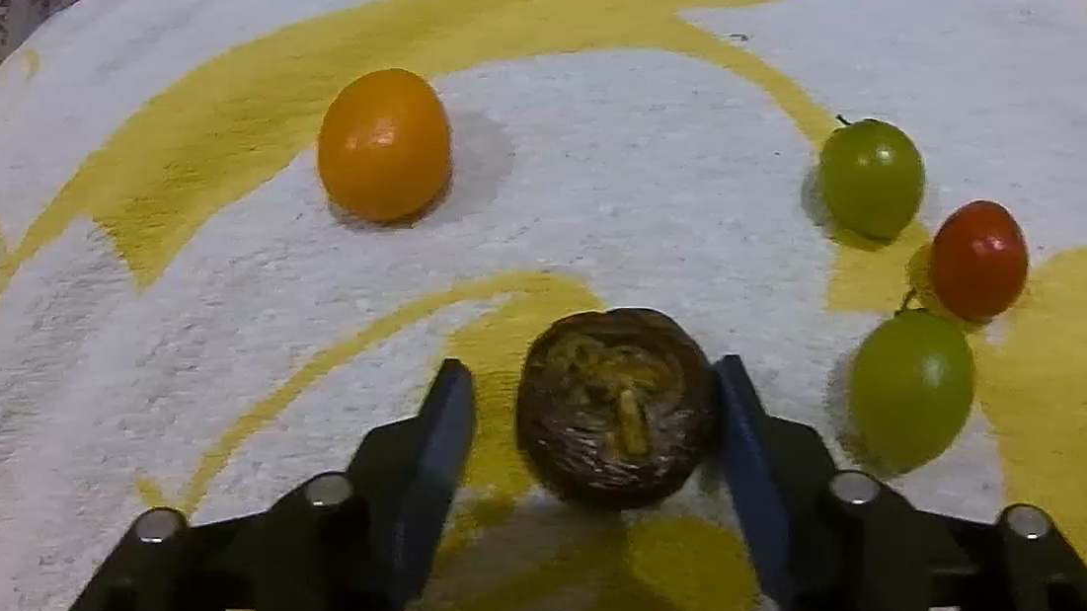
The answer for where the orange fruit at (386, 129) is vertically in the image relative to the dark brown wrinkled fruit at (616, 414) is up.
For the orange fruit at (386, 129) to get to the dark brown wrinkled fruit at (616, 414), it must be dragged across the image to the right.
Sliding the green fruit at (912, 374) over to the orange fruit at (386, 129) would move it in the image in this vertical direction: up.
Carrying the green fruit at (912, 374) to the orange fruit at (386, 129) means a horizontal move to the left in the frame.
